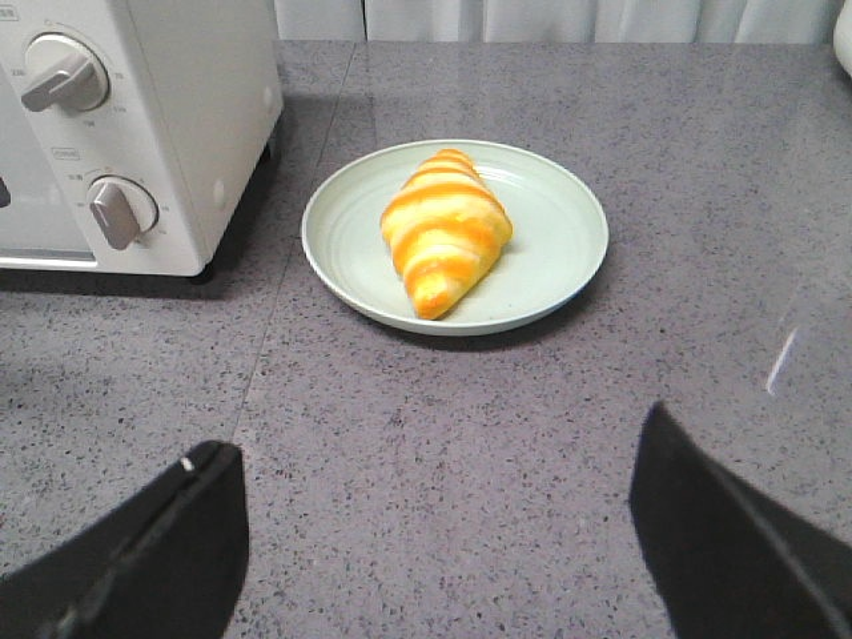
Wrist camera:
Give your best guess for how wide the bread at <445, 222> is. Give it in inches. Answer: The real-world width of the bread at <445, 222> is close to 3.0 inches.
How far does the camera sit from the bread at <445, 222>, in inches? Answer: From the viewpoint of this photo, the bread at <445, 222> is 15.6 inches away.
